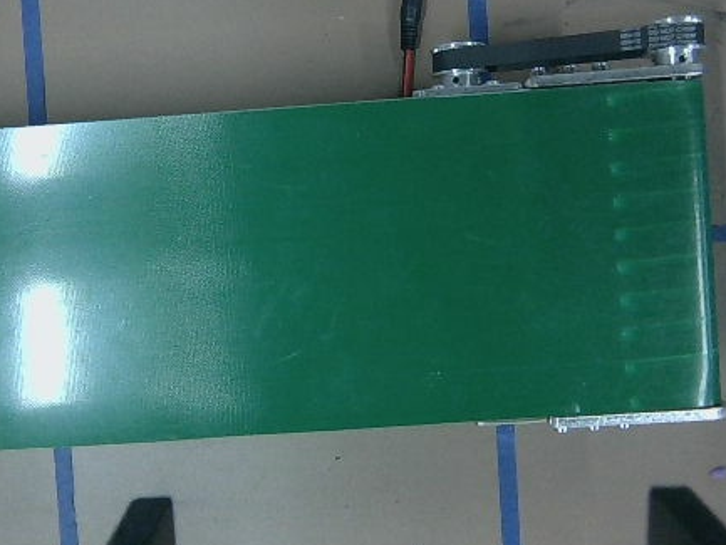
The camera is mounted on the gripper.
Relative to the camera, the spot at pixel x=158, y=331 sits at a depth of 14.1 inches.
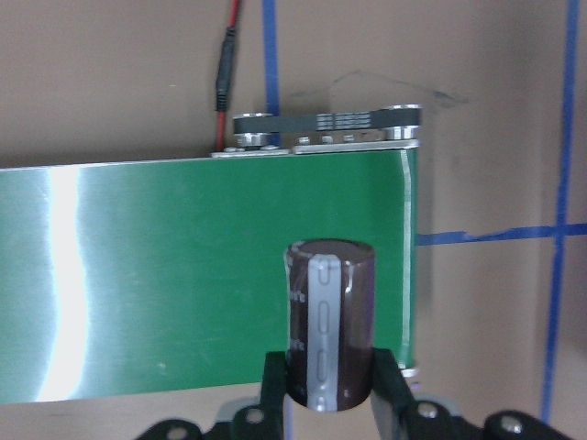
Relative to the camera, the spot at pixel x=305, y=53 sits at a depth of 12.5 inches.
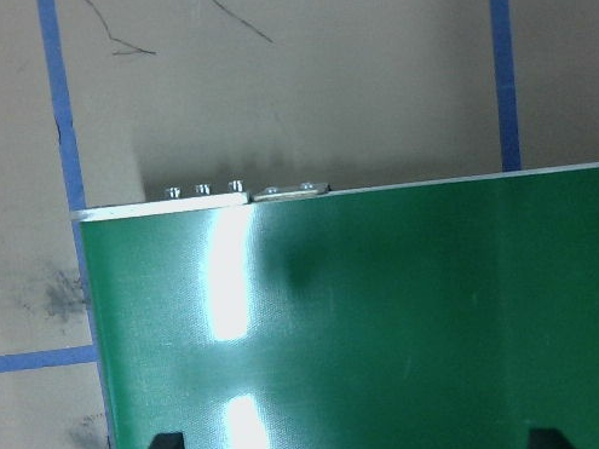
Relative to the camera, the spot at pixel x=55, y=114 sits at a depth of 12.4 inches.
